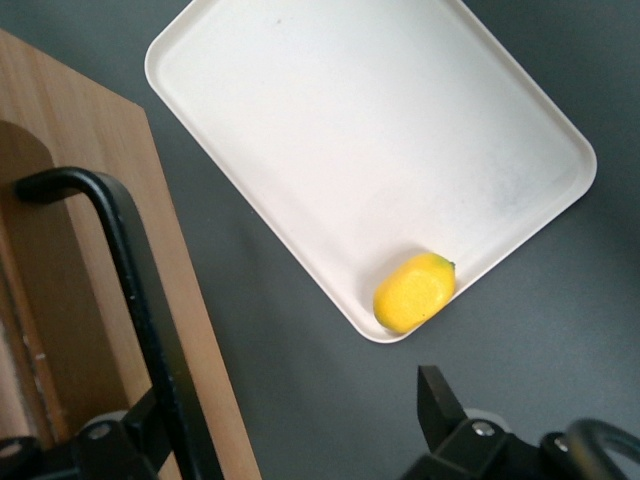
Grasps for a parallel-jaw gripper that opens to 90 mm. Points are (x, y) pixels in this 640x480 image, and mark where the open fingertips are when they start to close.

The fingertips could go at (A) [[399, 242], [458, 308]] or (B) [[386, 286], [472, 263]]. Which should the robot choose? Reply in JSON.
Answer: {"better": "A", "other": "finger_hits_object"}

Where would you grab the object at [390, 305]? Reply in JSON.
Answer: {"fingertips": [[387, 260], [437, 317]]}

